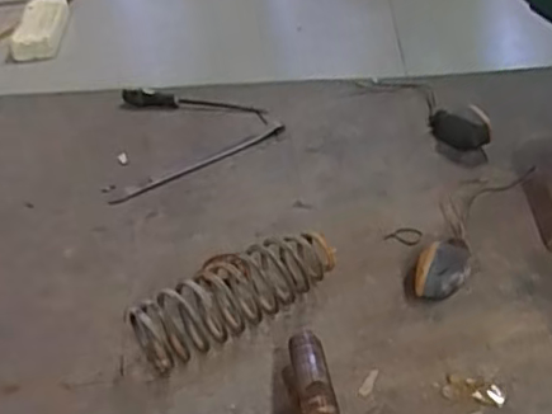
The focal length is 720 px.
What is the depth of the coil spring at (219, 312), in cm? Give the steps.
Opposite edges: (137, 344), (326, 242)
Real size ≈ 22.8 cm
Size in pixels = √((326 - 137)² + (344 - 242)²) = 215 px
Distance = focal length · real size / size in pixels = 720 · 22.8 / 215 = 76.4 cm
